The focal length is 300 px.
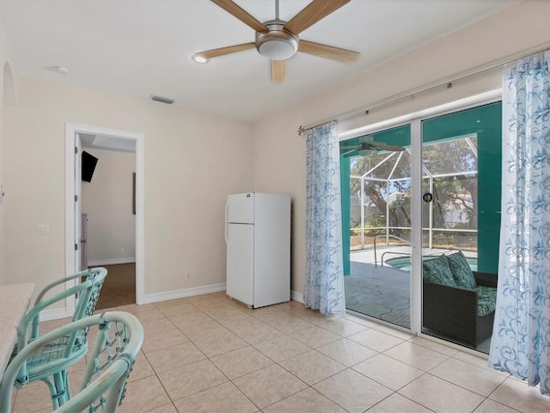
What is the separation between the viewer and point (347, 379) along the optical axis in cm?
225

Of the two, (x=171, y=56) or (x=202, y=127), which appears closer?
(x=171, y=56)

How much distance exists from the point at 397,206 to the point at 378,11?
180 cm

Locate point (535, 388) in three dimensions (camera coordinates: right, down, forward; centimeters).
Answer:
(181, 126, 205)

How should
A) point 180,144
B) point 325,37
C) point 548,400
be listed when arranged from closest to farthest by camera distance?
point 548,400
point 325,37
point 180,144

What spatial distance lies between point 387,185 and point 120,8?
2.85 metres

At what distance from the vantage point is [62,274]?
3.67 m

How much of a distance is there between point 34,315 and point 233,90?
10.2 ft

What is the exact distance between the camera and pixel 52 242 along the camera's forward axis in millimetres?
3638

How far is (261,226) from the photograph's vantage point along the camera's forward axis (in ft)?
13.0

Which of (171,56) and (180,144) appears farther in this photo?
(180,144)

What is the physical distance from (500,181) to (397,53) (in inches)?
59.1

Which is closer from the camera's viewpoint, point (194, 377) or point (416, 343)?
point (194, 377)

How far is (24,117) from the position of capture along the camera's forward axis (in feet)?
11.5

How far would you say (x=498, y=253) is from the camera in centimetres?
244

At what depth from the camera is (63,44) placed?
2.81 metres

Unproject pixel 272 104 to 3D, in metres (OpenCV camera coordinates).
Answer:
(-0.03, -1.45, 4.32)

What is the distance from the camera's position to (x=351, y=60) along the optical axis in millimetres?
2351

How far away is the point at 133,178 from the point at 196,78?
16.7 ft

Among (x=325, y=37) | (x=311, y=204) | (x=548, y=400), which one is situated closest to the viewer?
(x=548, y=400)

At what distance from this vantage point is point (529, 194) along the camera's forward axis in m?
2.04

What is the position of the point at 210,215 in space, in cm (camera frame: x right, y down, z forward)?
(-100, 14, 478)

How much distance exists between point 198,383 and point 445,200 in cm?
258
